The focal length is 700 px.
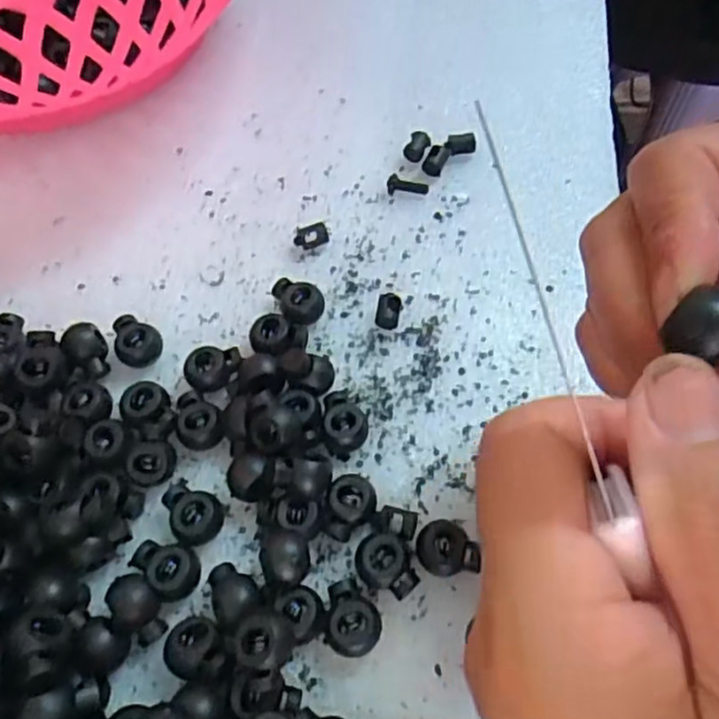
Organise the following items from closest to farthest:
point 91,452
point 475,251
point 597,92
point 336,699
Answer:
point 336,699
point 91,452
point 475,251
point 597,92

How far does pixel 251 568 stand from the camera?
0.25 m

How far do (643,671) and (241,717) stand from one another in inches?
5.51

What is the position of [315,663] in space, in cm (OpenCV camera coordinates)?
(-1.4, 9.7, 23.2)

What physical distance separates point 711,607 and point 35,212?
0.31 meters

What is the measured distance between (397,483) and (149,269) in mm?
144

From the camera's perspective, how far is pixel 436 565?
23.6 cm

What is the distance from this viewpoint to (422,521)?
249 mm

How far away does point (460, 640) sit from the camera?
0.23 m

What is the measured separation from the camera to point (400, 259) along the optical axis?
0.994 ft

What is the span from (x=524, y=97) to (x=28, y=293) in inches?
9.88

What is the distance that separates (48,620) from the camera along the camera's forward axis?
0.22 meters

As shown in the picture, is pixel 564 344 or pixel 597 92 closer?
pixel 564 344

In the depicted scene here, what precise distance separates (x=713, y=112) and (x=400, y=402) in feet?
3.32

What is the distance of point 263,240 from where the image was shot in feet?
1.02

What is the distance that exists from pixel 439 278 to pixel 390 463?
85 millimetres

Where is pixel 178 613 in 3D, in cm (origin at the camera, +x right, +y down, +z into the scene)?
(-6.0, 8.4, 24.1)

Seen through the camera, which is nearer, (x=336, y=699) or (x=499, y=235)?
(x=336, y=699)

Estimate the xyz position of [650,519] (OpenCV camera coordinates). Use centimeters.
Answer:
(5.0, 2.7, 11.9)

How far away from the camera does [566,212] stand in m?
0.31

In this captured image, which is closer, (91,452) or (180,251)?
(91,452)

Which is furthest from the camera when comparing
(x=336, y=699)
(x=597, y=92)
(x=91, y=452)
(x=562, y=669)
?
(x=597, y=92)

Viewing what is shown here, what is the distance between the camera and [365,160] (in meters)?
0.33
